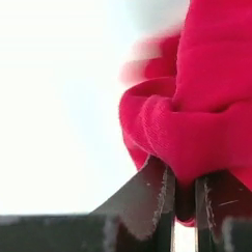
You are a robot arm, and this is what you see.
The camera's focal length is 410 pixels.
I'm wondering how far the spot at <3, 94> is from the spot at <221, 166>. Report lengths in centimetres. Roughly is fine. Reply in plain English.
Straight-line distance, the spot at <221, 166> to the spot at <3, 94>: 31 centimetres.
Tell me the distance from the viewpoint to the spot at <221, 166>. Report lengths in centimetres. Roughly is fine. Use a full sentence.
The spot at <221, 166> lies at roughly 11 centimetres from the camera.
depth check: the spot at <226, 159> vs the spot at <3, 94>, which is farther
Use a full sentence.
Comparing the spot at <226, 159> with the spot at <3, 94>, the object at greater depth is the spot at <3, 94>.
Along the viewing direction, how far away is the spot at <161, 12> in centimetres? Roughly is fine. Use a full sentence.
The z-distance from the camera to the spot at <161, 12> is 33 centimetres.
which one is more distant the spot at <70, 168> or the spot at <195, 51>
Use a full sentence.
Given the spot at <70, 168> and the spot at <195, 51>, the farther one from the lens is the spot at <70, 168>.
